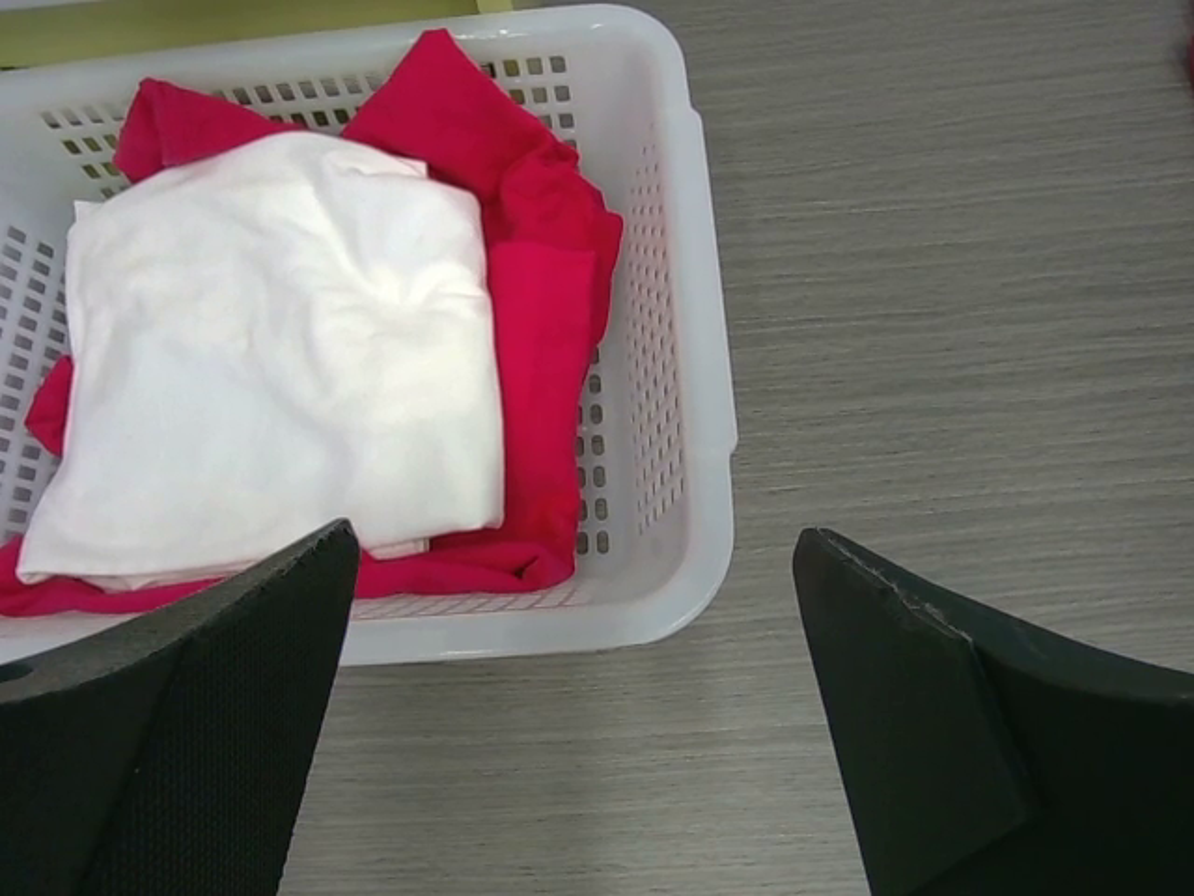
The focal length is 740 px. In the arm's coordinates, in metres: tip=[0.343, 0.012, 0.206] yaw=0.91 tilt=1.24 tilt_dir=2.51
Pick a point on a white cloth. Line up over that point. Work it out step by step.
White cloth: pixel (280, 316)
Going straight down, the gripper lands at: (610, 607)
Gap right in the image ≈ -0.142 m
Gap up in the image ≈ 0.131 m
Image right, in the arm's axes = (cos(yaw), sin(yaw)) = (cos(0.91), sin(0.91)) = (0.614, 0.790)
Image up, in the arm's axes = (-sin(yaw), cos(yaw)) = (-0.790, 0.614)
Move = gap right × image right + gap up × image up = -0.142 × (0.614, 0.790) + 0.131 × (-0.790, 0.614) = (-0.191, -0.032) m
Target = tip + move = (0.343, 0.012) + (-0.191, -0.032) = (0.152, -0.020) m
Distance to move = √((-0.191)² + (-0.032)²) = 0.194 m
Already lined up (within 0.02 m)? 0.194 ≥ 0.02, so no
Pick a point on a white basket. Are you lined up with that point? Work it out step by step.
White basket: pixel (599, 70)
Going straight down, the gripper lands at: (610, 607)
Gap right in the image ≈ -0.001 m
Gap up in the image ≈ 0.233 m
Image right, in the arm's axes = (cos(yaw), sin(yaw)) = (cos(0.91), sin(0.91)) = (0.614, 0.790)
Image up, in the arm's axes = (-sin(yaw), cos(yaw)) = (-0.790, 0.614)
Move = gap right × image right + gap up × image up = -0.001 × (0.614, 0.790) + 0.233 × (-0.790, 0.614) = (-0.185, 0.142) m
Target = tip + move = (0.343, 0.012) + (-0.185, 0.142) = (0.158, 0.154) m
Distance to move = √((-0.185)² + 0.142²) = 0.233 m
Lined up (within 0.02 m)? 0.233 ≥ 0.02, so no
